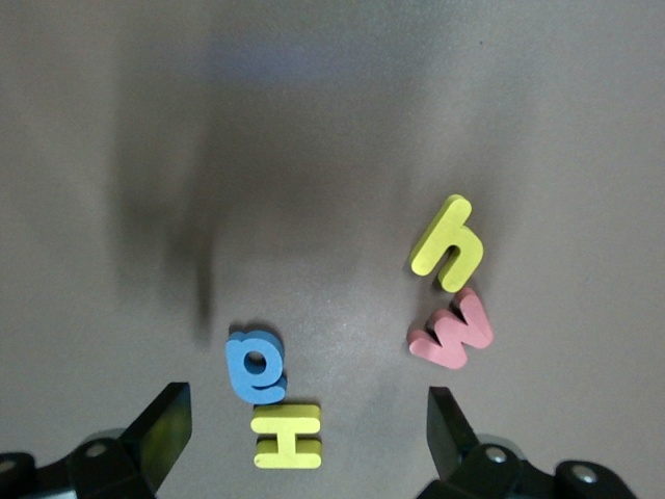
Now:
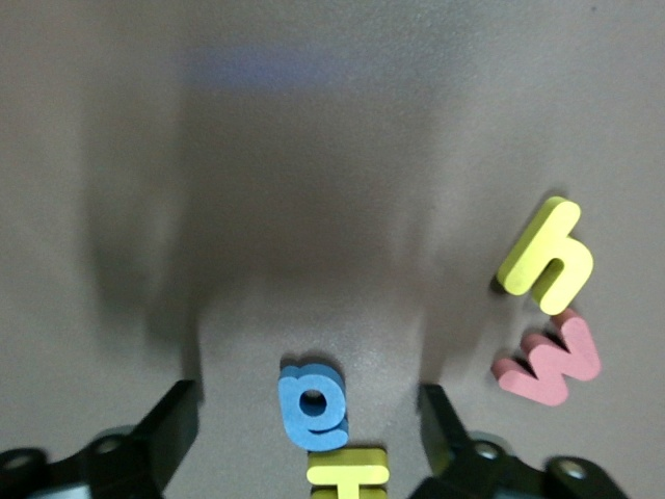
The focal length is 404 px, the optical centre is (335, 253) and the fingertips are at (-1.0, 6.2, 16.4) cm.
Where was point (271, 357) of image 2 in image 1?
[222, 323]
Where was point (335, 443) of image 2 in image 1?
[274, 398]
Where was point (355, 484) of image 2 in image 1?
[292, 434]
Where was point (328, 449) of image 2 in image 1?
[268, 403]
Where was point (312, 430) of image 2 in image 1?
[255, 386]
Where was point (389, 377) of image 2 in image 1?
[321, 343]
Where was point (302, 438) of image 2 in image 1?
[247, 393]
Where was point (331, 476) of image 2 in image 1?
[272, 426]
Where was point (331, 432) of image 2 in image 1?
[271, 389]
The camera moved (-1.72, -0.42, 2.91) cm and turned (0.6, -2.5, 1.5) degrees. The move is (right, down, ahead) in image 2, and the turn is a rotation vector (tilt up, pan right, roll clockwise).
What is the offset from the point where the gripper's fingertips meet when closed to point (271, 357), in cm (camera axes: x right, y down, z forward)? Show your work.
In image 1: (222, 323)
Lens distortion: small
Corrected for the turn = (222, 323) rotated by (-0.6, 2.5, -1.5) degrees = (242, 329)
Parallax in x = 242 - 271 = -29 px
Pixels from centre = 242 - 335 = -93 px
Depth = (focal length · move right - pixels from centre · move ahead) / parallax = (404 · (-1.72) - (-93) · 2.91) / (-29) = (-694.88 - (-270.63)) / (-29) = -424.25 / (-29) = 14.6 cm
Right of the camera = (x - centre x) · depth / focal length = (271 - 335) · 14.6 / 404 = -2.3 cm
Down from the camera = (y - centre y) · depth / focal length = (357 - 253) · 14.6 / 404 = 3.8 cm
Offset = (right, down, depth) - fingertips = (-2.3, 3.8, 14.6) - (-1.0, 6.2, 16.4) = (-1.3, -2.4, -1.8) cm
Would the fingertips close on that exact spot? no
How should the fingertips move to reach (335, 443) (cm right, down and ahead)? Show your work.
In image 1: (274, 398)
Lens distortion: small
Corrected for the turn = (274, 398) rotated by (-0.6, 2.5, -1.5) degrees = (296, 403)
Parallax in y = 403 - 443 = -40 px
Pixels from centre = 403 - 253 = 150 px
Depth = (focal length · move down - pixels from centre · move ahead) / parallax = (404 · (-0.42) - 150 · 2.91) / (-40) = (-169.68 - 436.5) / (-40) = -606.18 / (-40) = 15.2 cm
Right of the camera = (x - centre x) · depth / focal length = (335 - 335) · 15.2 / 404 = 0.0 cm
Down from the camera = (y - centre y) · depth / focal length = (443 - 253) · 15.2 / 404 = 7.1 cm
Offset = (right, down, depth) - fingertips = (0.0, 7.1, 15.2) - (-1.0, 6.2, 16.4) = (1.0, 0.9, -1.2) cm
Would the fingertips close on that exact spot? yes
